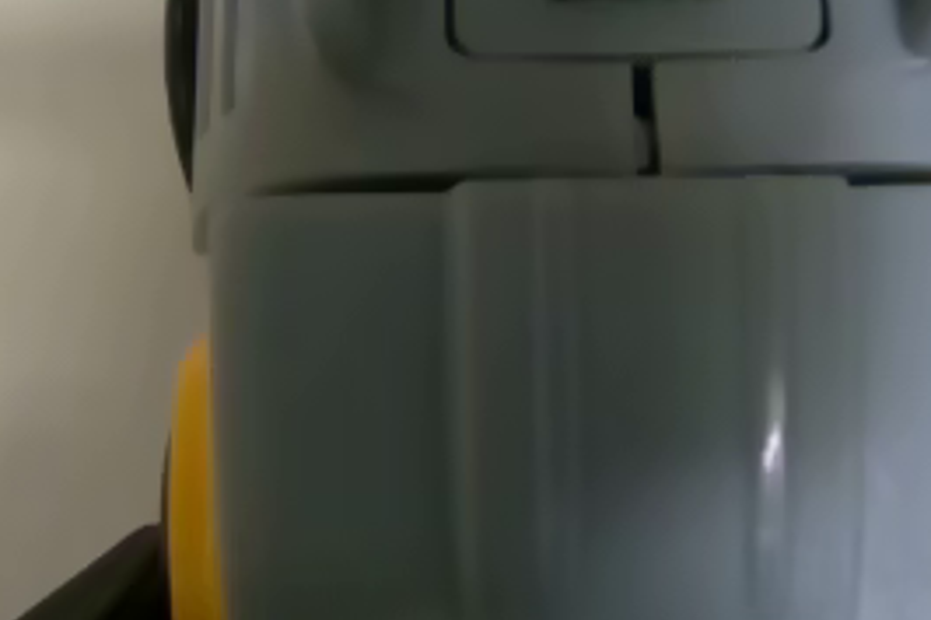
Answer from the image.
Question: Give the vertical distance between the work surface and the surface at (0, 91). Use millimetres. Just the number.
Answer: 0

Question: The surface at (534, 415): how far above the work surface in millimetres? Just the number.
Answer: 53

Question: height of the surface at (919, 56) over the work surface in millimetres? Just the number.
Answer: 55

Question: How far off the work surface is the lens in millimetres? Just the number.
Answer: 114

